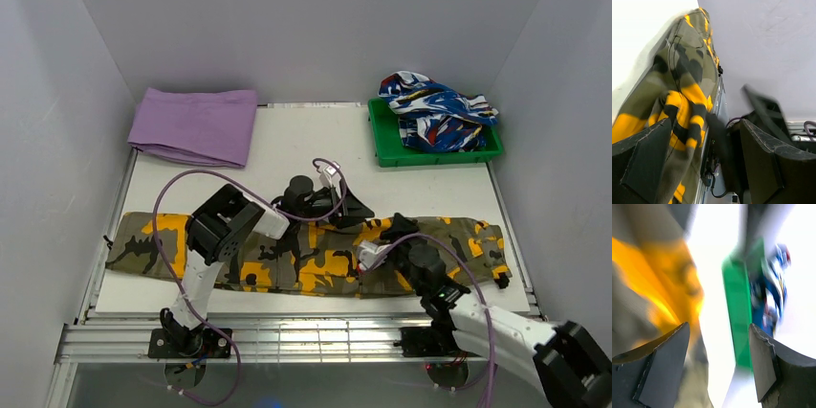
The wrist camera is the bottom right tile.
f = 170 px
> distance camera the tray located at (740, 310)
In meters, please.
0.414 m or so.
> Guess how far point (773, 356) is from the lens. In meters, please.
Looks like 0.075 m.
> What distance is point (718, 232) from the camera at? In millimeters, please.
That's 354 mm.
